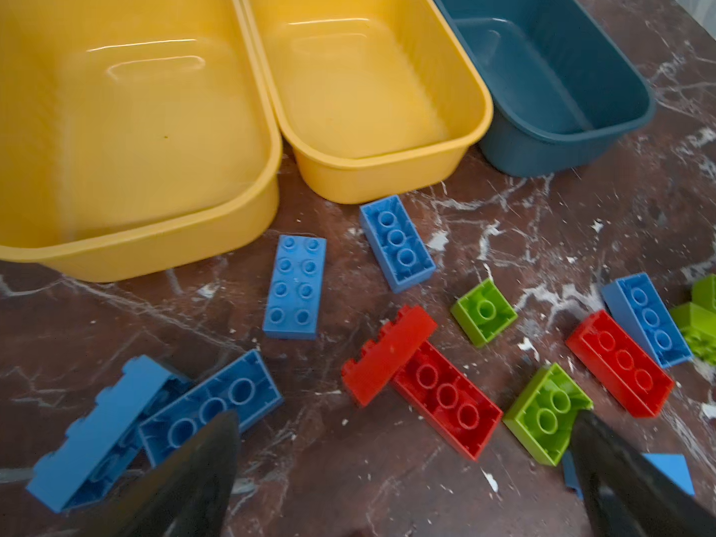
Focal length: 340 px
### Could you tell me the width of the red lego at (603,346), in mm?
The red lego at (603,346) is roughly 38mm across.

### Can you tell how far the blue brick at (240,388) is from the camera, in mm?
In this image, the depth of the blue brick at (240,388) is roughly 196mm.

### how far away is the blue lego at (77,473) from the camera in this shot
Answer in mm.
The blue lego at (77,473) appears at a camera distance of 156mm.

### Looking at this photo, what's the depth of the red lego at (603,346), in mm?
Seen from the camera, the red lego at (603,346) lies at a depth of 247mm.

